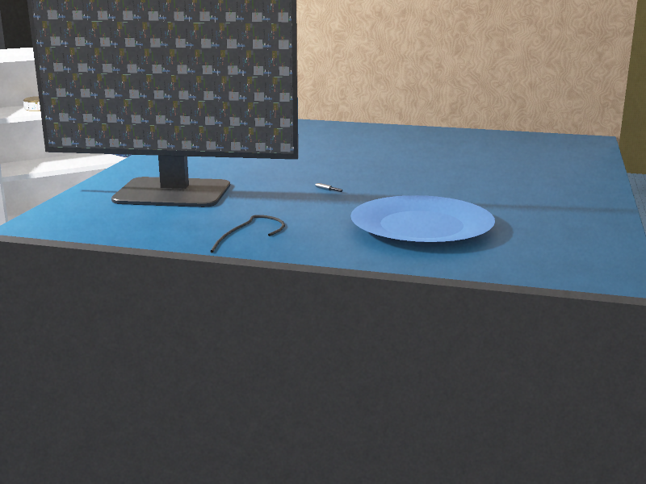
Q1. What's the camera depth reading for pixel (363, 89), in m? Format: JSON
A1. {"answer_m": 2.36}

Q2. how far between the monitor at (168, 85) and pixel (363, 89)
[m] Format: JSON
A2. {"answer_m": 0.82}

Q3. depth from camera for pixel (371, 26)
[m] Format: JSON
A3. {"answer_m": 2.29}

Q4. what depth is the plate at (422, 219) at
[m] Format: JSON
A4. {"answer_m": 1.58}

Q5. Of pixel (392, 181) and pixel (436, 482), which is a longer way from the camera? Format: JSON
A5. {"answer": "pixel (392, 181)"}

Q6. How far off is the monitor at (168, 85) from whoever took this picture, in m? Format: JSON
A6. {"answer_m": 1.66}

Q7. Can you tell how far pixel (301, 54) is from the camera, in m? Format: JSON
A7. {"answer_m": 2.37}

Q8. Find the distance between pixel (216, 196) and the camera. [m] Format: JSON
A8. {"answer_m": 1.70}

